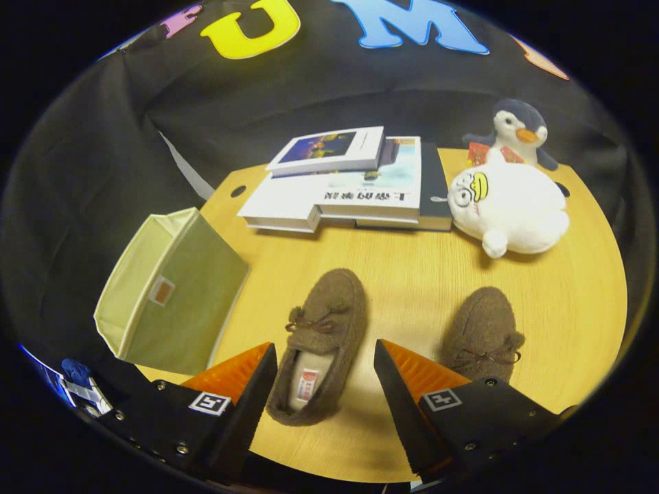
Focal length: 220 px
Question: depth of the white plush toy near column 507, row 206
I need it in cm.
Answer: 21.7 centimetres

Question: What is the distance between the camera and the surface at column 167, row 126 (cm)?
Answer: 63.7 centimetres

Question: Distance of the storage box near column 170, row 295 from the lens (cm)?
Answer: 24.2 centimetres

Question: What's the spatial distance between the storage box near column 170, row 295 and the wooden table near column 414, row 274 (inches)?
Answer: 13.4 inches

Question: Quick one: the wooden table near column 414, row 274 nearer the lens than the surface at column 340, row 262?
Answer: yes

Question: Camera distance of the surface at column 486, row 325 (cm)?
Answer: 17.0 centimetres

